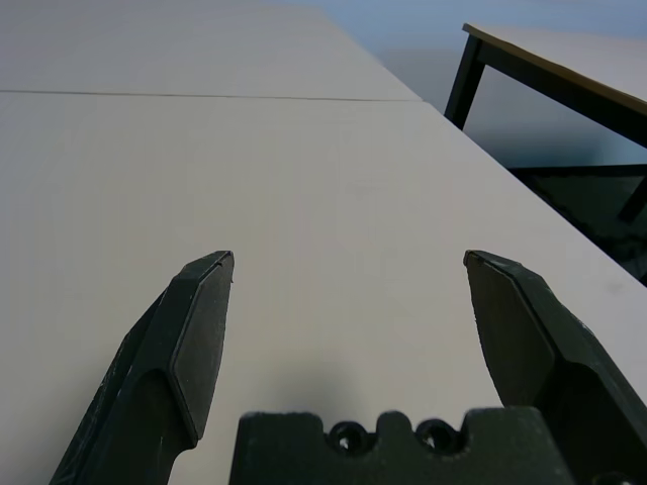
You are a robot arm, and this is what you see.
<question>Under 2 in from the camera, pixel x=102, y=425?</question>
<answer>no</answer>
<question>How far away from the viewer does pixel x=622, y=442 sit in inches?</question>
<answer>approximately 2.6 in</answer>
<question>distance camera pixel x=533, y=351
Use inches.</question>
<answer>approximately 3.3 in</answer>
<question>hey which is further back, pixel x=530, y=414 or pixel x=511, y=334</question>
<answer>pixel x=511, y=334</answer>
<question>Guess how far pixel x=346, y=414 is from the lens. Use inches.</question>
<answer>approximately 6.5 in</answer>
<question>Let me know the depth of pixel x=133, y=381. Use inches.</question>
<answer>approximately 2.9 in</answer>
<question>Give the 3D distance separating pixel x=622, y=442 and pixel x=530, y=414. Use inches.</question>
<answer>approximately 0.9 in</answer>
